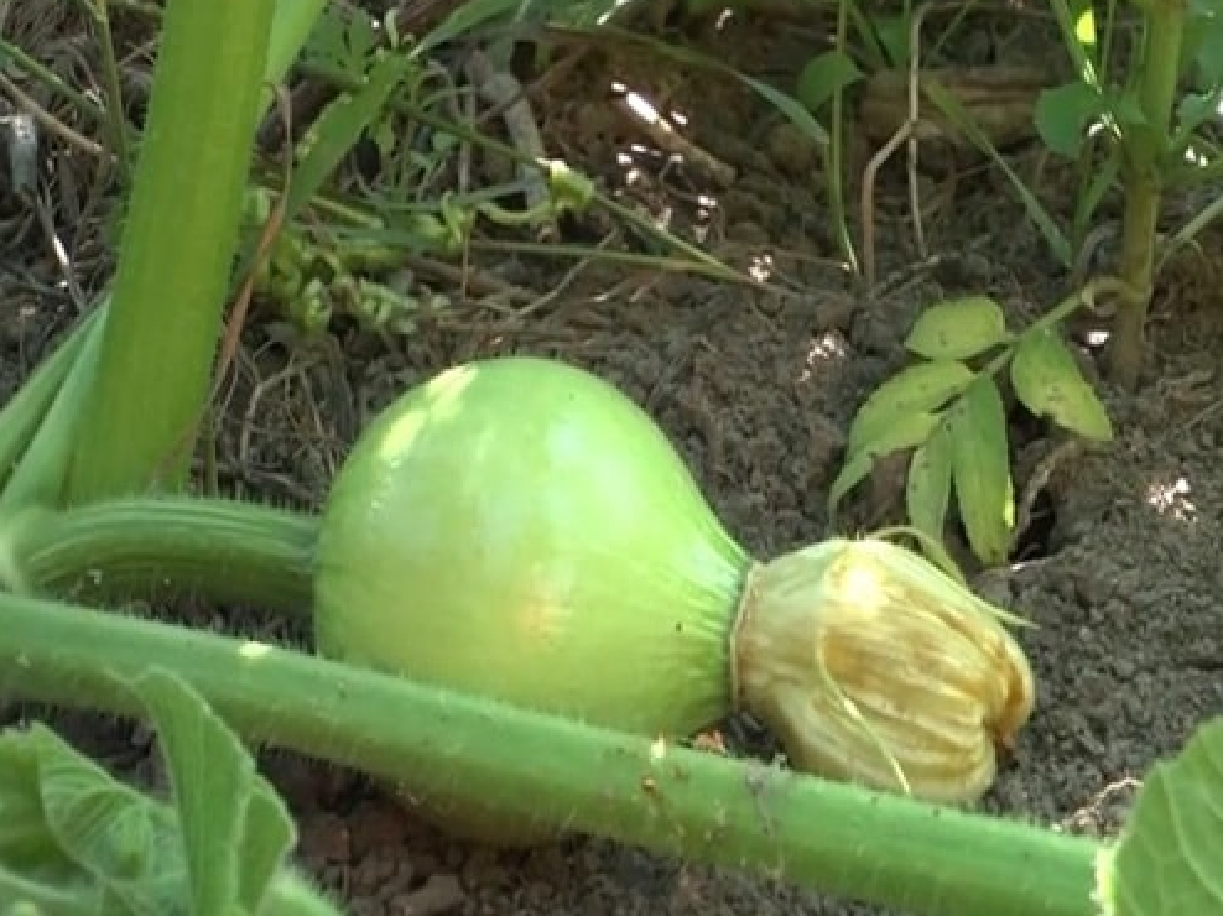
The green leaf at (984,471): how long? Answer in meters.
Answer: 0.041 meters.
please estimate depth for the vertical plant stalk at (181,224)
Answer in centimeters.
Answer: 83.7 centimeters.
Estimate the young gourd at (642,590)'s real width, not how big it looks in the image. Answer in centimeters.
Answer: 8.1 centimeters.
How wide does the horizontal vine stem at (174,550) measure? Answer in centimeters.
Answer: 1.8 centimeters.
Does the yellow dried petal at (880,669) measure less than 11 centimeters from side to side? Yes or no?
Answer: Yes.
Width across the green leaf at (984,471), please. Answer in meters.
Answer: 0.012 meters.
